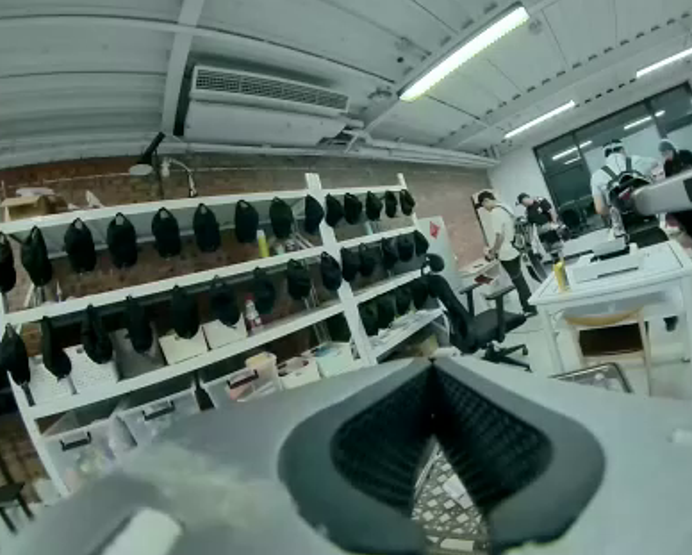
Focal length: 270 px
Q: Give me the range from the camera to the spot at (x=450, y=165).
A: It's roughly 413 centimeters from the lens.
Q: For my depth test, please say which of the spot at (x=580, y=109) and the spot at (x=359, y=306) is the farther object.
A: The spot at (x=580, y=109) sits farther back.
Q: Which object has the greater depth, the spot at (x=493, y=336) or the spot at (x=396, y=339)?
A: The spot at (x=396, y=339), by depth.
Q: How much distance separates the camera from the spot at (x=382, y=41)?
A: Maybe 159 centimeters.
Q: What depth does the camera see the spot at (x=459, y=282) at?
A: Looks like 269 centimeters.
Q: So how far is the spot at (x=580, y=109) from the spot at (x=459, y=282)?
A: Roughly 418 centimeters in a straight line.
